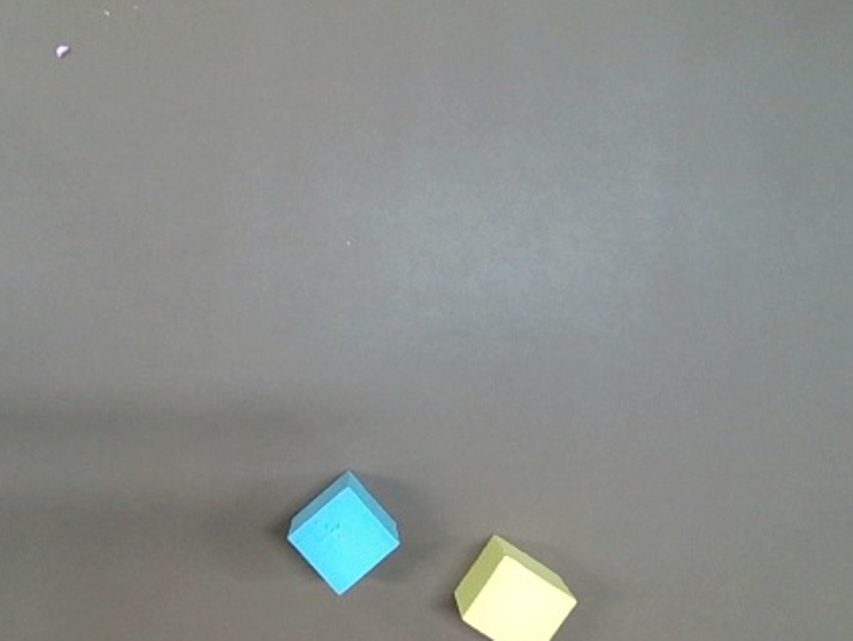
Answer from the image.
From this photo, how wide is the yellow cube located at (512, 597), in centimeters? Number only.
8

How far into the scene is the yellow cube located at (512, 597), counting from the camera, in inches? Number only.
23

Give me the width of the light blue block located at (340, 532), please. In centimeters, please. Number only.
7

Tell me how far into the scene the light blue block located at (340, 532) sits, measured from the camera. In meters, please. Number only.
0.58

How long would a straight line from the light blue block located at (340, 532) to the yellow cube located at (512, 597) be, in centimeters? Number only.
14

